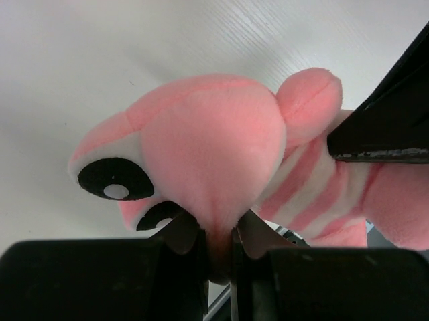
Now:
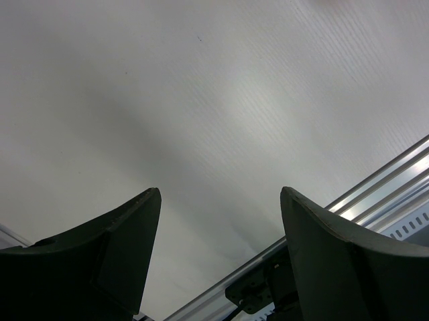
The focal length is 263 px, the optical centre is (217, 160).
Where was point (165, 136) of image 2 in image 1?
hidden
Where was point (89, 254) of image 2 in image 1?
on the gripper
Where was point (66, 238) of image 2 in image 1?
on the gripper
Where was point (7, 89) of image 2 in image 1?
out of view
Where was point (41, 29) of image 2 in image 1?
out of view
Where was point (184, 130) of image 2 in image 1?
hidden
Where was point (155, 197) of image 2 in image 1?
on the gripper
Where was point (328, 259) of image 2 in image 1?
on the gripper
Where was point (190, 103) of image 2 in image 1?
hidden
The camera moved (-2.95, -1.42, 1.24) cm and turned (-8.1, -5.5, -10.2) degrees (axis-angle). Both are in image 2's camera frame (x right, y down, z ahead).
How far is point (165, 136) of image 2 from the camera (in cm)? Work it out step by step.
In image 1: hidden, so can't triangulate
Depth: about 31.1 cm
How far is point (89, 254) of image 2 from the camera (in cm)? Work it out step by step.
In image 1: it moves with the camera, so can't triangulate
Depth: about 7.1 cm
